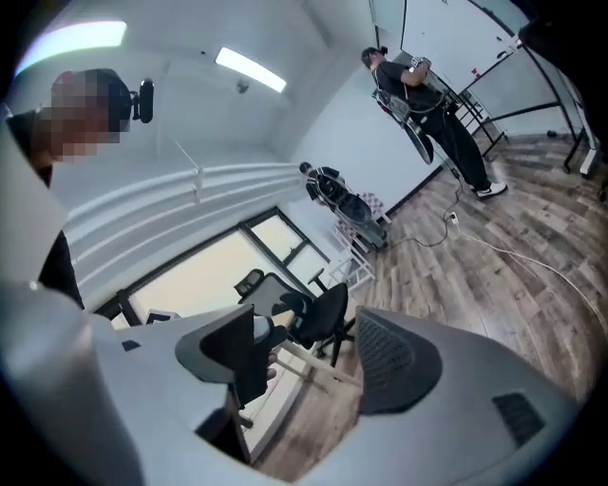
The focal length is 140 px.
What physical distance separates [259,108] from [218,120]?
3.019 feet

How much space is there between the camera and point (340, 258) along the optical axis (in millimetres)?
1843

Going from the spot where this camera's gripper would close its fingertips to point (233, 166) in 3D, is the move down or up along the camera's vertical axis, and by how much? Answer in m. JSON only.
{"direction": "up", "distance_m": 0.833}

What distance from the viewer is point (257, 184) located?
207.0cm

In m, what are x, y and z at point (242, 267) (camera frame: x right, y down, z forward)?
(-0.804, 0.355, 1.778)

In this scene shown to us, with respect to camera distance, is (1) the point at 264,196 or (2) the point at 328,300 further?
(1) the point at 264,196

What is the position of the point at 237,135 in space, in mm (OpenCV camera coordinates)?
(-1377, -2176, 2445)

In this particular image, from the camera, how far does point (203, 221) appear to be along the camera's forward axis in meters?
1.41

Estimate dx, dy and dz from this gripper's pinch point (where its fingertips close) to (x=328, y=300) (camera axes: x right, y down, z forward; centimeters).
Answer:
(20.4, 44.9, 102.8)

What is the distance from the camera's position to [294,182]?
120.03 inches

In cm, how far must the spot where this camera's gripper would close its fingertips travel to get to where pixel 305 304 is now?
133.8

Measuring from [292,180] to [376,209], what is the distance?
1815 mm

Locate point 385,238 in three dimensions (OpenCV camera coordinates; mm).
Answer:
(1296, -21, 2137)

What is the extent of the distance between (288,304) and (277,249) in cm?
111.7

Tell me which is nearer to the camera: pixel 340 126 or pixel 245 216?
pixel 245 216

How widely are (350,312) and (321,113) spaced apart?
3611mm

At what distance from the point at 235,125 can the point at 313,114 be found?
1.65 meters

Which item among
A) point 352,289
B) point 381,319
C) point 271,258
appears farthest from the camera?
point 271,258

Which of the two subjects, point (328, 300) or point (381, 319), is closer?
point (381, 319)

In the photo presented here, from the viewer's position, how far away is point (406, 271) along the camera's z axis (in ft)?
4.08

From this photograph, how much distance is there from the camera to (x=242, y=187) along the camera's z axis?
70.75 inches

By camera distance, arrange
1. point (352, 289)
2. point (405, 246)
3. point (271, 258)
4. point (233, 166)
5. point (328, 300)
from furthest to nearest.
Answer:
point (271, 258) → point (352, 289) → point (405, 246) → point (233, 166) → point (328, 300)

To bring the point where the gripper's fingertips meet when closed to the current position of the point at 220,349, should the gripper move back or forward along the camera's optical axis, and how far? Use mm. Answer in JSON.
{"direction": "back", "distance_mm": 55}

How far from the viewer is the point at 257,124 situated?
2582 millimetres

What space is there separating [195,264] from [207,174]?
101.2 cm

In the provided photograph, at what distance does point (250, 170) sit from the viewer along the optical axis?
162.3 cm

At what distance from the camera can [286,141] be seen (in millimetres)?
3060
